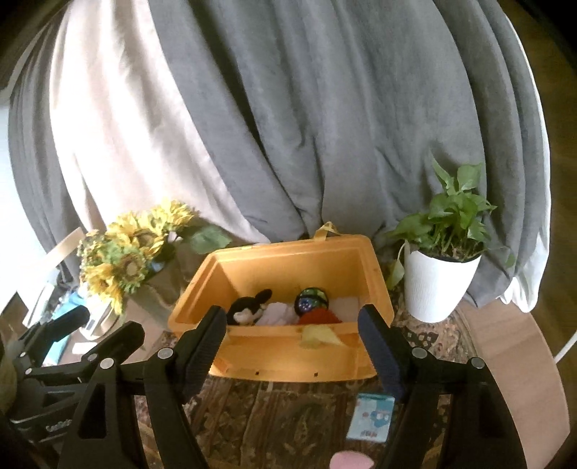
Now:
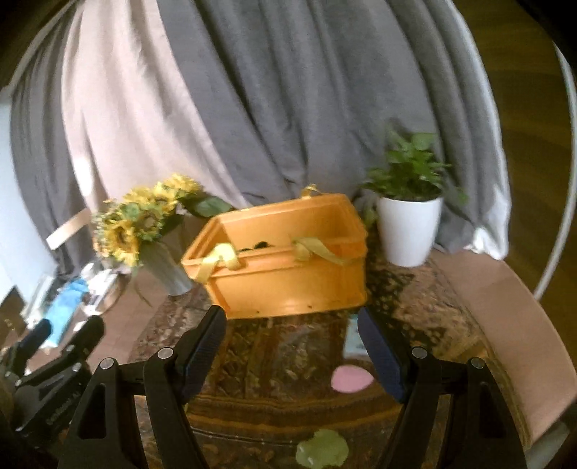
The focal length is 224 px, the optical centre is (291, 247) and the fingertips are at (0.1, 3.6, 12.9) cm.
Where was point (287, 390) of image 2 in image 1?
[283, 464]
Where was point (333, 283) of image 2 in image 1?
[343, 350]
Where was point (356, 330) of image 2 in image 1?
[364, 414]
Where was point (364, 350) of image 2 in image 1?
[368, 437]
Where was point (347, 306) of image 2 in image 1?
[357, 378]
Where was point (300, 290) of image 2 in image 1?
[305, 355]
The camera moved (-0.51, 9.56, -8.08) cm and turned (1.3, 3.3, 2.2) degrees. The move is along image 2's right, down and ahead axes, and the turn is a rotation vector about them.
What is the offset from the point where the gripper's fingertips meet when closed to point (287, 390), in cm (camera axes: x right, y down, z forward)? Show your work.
Match in image 1: (283, 464)
Lens distortion: too large to triangulate
Depth by eye ≈ 26.3 cm
Right of the camera ≈ -0.6 cm
Down from the camera ≈ 19.7 cm
From the fingertips = (right, down, depth) − fingertips = (-0.6, 19.7, 26.3) − (0.1, 3.6, 12.9) = (-0.7, 16.1, 13.4) cm
Is that point where the fingertips would close? no
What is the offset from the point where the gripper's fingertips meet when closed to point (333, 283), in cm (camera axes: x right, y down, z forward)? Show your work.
Match in image 1: (343, 350)
Lens distortion: too large to triangulate
Depth by eye ≈ 35.4 cm
Right of the camera = (x − centre x) × depth / focal length = (333 − 291) × 35.4 / 224 = 6.6 cm
Down from the camera = (y − centre y) × depth / focal length = (283 − 247) × 35.4 / 224 = 5.7 cm
From the fingertips = (right, down, depth) − fingertips = (6.6, 5.7, 35.4) − (0.1, 3.6, 12.9) = (6.5, 2.1, 22.5) cm
Is that point where the fingertips would close? no
